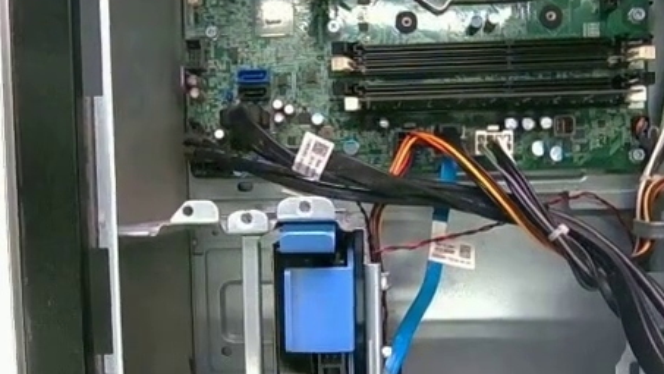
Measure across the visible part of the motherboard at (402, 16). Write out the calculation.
Actual size ≈ 24.5 cm
Edges: (185, 16), (650, 16)
Size in the image = 650 − 185 = 465 px
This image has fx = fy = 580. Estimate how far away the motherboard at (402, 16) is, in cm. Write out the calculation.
Distance from the camera = focal length × actual size ÷ size in the image = 580 × 24.5 ÷ 465 = 30.6 cm
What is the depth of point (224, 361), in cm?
33.7
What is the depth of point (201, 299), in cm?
33.7
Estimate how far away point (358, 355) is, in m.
0.189
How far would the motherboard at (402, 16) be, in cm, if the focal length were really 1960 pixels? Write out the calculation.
Distance from the camera = focal length × actual size ÷ size in the image = 1960 × 24.5 ÷ 465 = 103.3 cm
